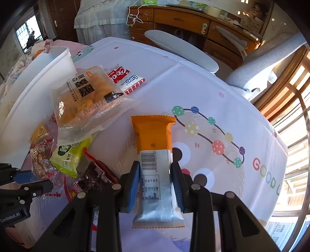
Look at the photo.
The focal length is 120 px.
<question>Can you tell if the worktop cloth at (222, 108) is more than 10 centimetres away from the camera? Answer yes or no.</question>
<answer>Yes.</answer>
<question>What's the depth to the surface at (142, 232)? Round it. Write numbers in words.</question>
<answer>Ten centimetres.</answer>
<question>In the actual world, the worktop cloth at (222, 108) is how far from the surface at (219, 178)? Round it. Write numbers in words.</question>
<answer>Eleven centimetres.</answer>
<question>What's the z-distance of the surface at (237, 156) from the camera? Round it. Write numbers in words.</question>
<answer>Fourteen centimetres.</answer>
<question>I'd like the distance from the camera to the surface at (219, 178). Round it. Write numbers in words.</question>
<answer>Thirteen centimetres.</answer>
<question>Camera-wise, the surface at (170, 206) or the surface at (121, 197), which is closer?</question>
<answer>The surface at (121, 197).</answer>
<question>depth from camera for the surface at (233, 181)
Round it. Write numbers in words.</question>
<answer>Twelve centimetres.</answer>
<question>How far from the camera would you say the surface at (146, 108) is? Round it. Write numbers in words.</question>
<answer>Seventeen centimetres.</answer>
